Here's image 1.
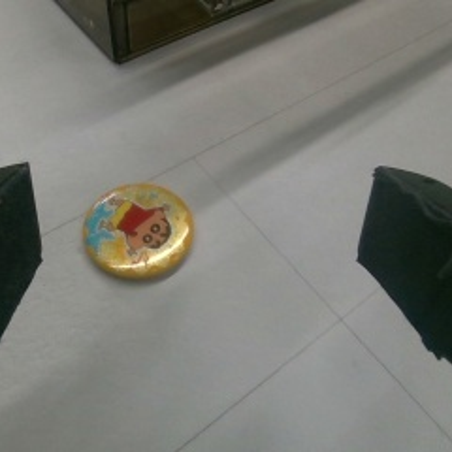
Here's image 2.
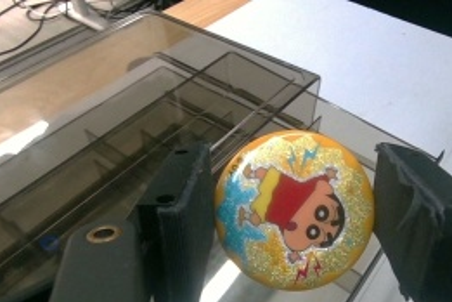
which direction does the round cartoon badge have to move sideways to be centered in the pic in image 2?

left

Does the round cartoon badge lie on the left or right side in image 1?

left

